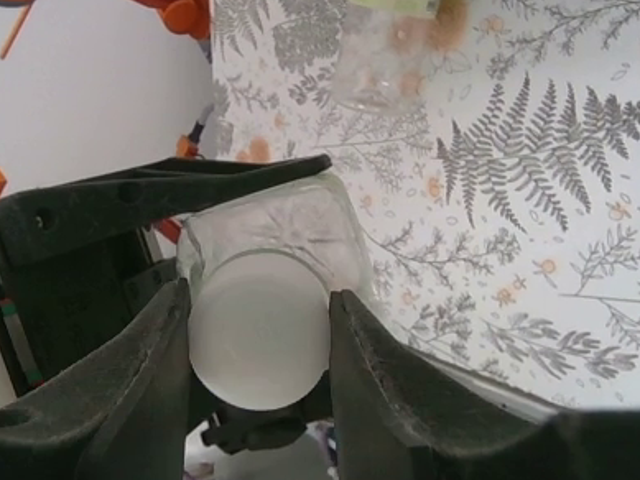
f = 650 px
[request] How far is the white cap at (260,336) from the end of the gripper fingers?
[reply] 0.5 inches
